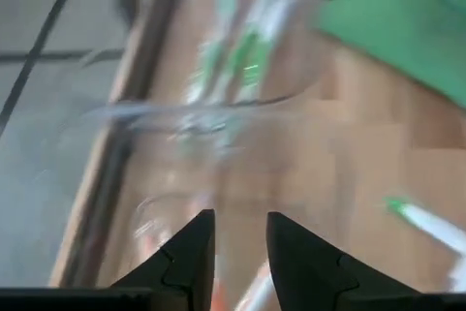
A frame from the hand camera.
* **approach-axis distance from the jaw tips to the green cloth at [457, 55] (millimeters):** 167
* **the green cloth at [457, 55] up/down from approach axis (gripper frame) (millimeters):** up: 61
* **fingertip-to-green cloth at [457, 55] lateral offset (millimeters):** right: 182
